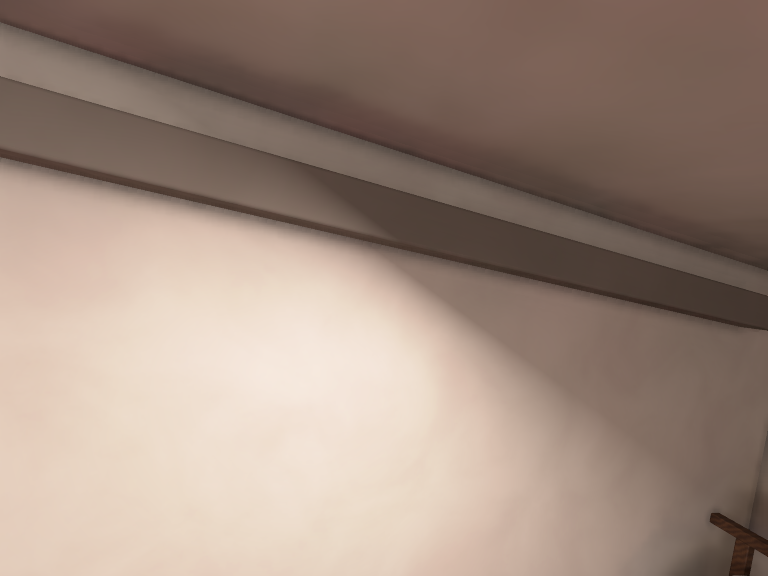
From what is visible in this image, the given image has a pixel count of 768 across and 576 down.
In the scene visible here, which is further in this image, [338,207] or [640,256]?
[640,256]

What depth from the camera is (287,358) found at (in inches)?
31.83

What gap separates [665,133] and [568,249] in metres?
0.367

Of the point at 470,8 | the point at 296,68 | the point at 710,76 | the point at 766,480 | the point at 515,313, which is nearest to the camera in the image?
the point at 470,8

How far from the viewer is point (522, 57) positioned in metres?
0.464

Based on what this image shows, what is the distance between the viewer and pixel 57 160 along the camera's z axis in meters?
0.572

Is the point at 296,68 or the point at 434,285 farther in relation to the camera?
the point at 434,285

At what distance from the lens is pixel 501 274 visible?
3.189 feet

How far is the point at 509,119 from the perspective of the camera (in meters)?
0.621

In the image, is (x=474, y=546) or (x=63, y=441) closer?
(x=63, y=441)

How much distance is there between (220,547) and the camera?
79.0 cm

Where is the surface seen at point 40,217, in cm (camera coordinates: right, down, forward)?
(-68.9, -14.1, 65.4)

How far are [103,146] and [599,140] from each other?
0.926 meters

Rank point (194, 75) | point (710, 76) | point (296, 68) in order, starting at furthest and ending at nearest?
1. point (194, 75)
2. point (296, 68)
3. point (710, 76)

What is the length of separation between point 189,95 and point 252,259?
0.378 m

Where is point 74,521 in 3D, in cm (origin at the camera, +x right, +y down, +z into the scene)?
(-66.6, 50.2, 70.1)

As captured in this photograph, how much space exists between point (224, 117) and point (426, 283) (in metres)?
0.630

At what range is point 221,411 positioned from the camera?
772 millimetres

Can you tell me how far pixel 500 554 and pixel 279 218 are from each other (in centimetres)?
120.7

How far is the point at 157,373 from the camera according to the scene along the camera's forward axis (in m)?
0.729

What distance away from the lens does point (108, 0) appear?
507mm

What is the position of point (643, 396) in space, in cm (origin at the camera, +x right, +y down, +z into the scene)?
(93.4, 39.1, 117.4)

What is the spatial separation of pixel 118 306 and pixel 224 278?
21.7 centimetres
